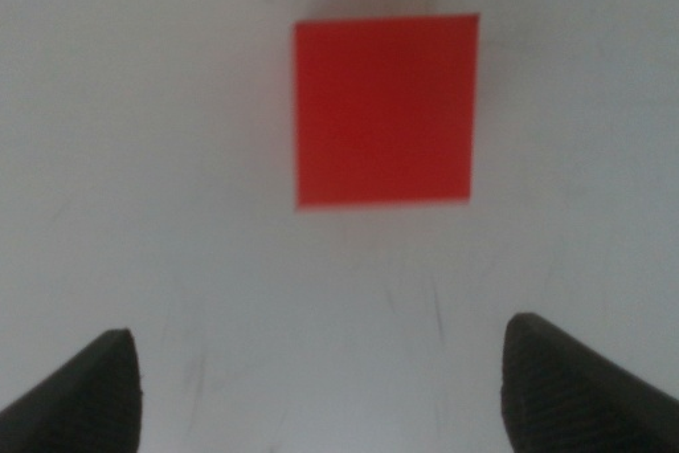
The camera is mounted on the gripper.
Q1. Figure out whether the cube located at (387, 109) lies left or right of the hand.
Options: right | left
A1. right

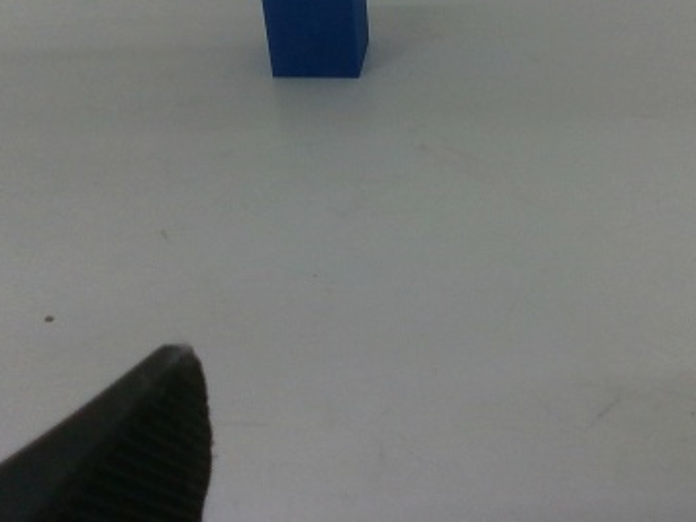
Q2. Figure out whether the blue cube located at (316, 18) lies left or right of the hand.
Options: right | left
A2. left

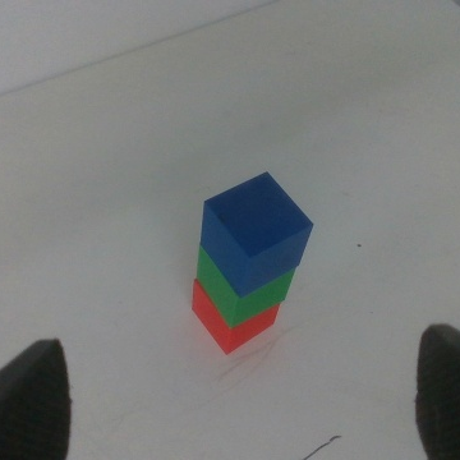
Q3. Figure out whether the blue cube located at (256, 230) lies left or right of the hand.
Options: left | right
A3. right

